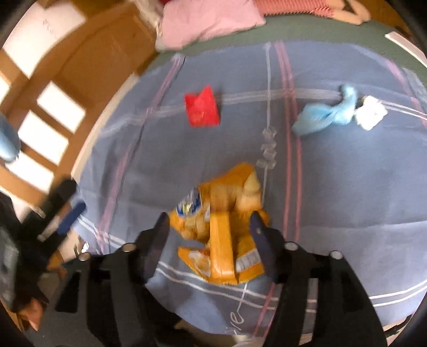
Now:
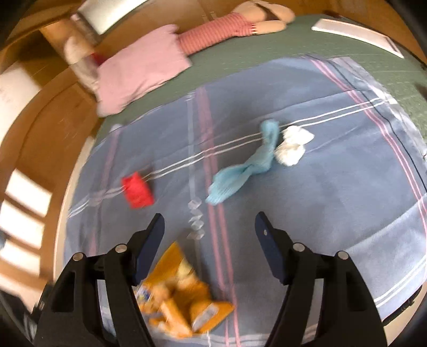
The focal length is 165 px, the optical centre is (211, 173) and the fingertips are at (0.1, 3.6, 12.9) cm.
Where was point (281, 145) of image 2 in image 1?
[360, 108]
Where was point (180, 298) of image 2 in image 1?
[234, 221]
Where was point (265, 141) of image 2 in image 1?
[347, 99]
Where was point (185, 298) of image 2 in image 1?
[238, 225]
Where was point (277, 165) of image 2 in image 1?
[354, 124]
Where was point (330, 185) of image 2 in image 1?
[394, 160]
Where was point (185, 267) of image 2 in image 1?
[253, 183]
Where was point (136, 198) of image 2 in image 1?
[198, 115]
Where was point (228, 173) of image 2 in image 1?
[316, 110]
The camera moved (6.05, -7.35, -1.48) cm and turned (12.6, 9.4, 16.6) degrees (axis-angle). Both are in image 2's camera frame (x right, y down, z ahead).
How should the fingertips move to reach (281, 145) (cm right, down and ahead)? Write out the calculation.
Same point in image 1: (360, 108)
Lens distortion: too large to triangulate
Estimated depth ≈ 21.5 cm
Right of the camera ≈ 9.9 cm
Down from the camera ≈ -4.0 cm
From the fingertips = (right, down, depth) − fingertips = (9.9, -4.0, 21.5) − (0.1, 3.6, 12.9) = (9.8, -7.6, 8.6) cm
Between the fingers? no
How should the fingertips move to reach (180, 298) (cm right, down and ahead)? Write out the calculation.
Same point in image 1: (234, 221)
Lens distortion: too large to triangulate
Estimated depth ≈ 15.2 cm
Right of the camera ≈ -3.7 cm
Down from the camera ≈ 15.0 cm
From the fingertips = (right, down, depth) − fingertips = (-3.7, 15.0, 15.2) − (0.1, 3.6, 12.9) = (-3.8, 11.4, 2.3) cm
Between the fingers? no
